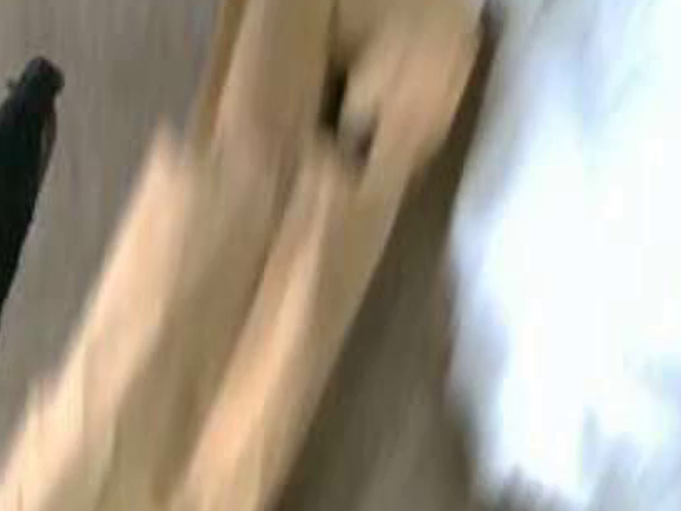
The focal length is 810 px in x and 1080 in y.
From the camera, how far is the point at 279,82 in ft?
0.671

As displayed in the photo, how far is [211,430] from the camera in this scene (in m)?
0.195

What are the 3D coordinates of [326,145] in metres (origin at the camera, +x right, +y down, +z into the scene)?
(-0.003, -0.021, 0.205)

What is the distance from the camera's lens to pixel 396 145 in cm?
20.2

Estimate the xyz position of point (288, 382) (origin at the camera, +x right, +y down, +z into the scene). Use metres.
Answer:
(-0.012, 0.022, 0.193)

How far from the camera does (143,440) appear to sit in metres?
0.197

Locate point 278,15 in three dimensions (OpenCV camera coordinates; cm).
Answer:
(-1.6, -4.7, 20.6)

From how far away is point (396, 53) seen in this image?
0.205 meters

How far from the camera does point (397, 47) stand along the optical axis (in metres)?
0.206

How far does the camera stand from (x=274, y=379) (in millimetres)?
194

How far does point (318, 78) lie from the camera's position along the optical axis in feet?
0.681

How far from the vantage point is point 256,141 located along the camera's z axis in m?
0.202
